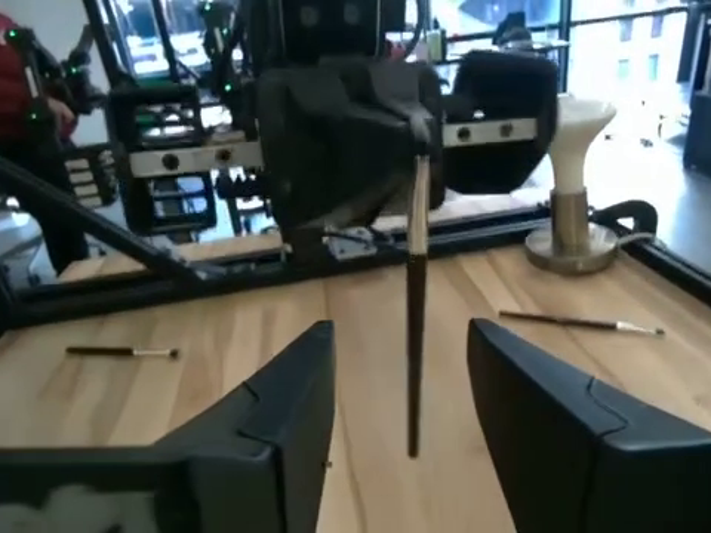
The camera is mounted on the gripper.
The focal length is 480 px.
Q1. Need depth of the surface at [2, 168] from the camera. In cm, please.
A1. 49.4

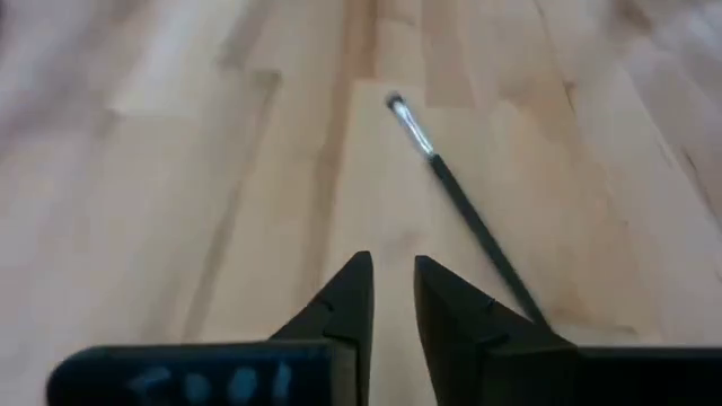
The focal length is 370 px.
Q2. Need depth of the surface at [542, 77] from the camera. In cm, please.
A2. 23.3

